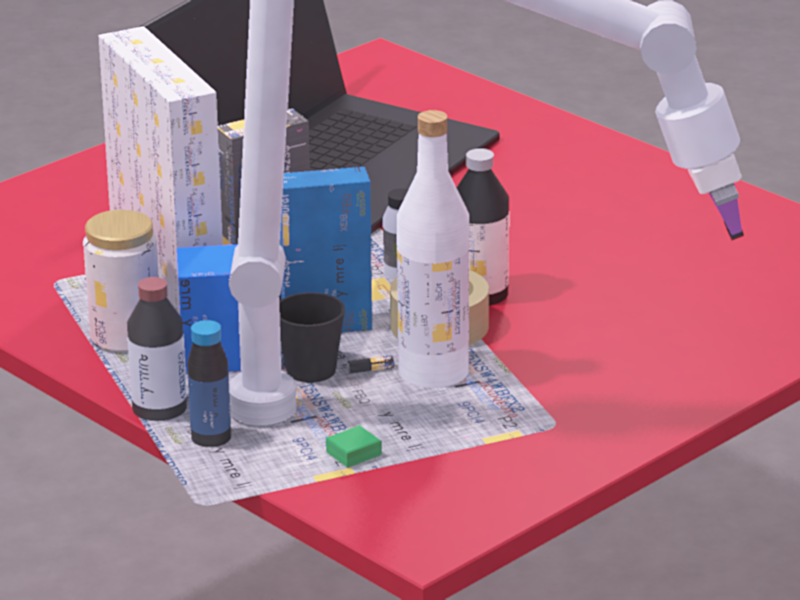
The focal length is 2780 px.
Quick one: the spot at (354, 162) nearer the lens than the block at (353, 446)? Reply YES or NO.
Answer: NO
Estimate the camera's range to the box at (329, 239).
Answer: 303cm
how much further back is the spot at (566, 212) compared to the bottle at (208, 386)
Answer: 51cm
